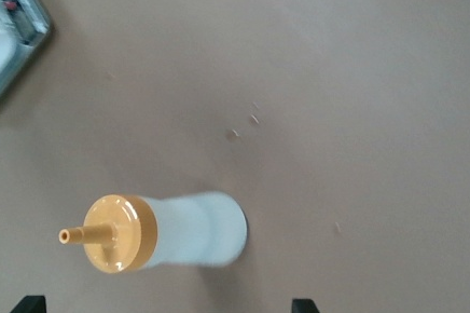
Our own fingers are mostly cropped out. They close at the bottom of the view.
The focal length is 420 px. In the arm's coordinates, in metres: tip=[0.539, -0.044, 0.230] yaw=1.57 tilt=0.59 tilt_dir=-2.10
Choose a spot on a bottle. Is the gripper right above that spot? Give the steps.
Bottle: at (170, 230)
Going straight down, the gripper lands at: (319, 260)
Gap right in the picture ≈ -0.075 m
Gap up in the picture ≈ 0.028 m
Picture right, in the arm's axes = (cos(yaw), sin(yaw)) = (cos(1.57), sin(1.57)) = (0.001, 1.000)
Picture up, in the arm's axes = (-sin(yaw), cos(yaw)) = (-1.000, 0.001)
Move = gap right × picture right + gap up × picture up = -0.075 × (0.001, 1.000) + 0.028 × (-1.000, 0.001) = (-0.028, -0.075) m
Goal = tip + move = (0.539, -0.044) + (-0.028, -0.075) = (0.511, -0.119) m
Distance to move = √((-0.028)² + (-0.075)²) = 0.080 m
Lined up (within 0.02 m)? 0.080 ≥ 0.02, so no
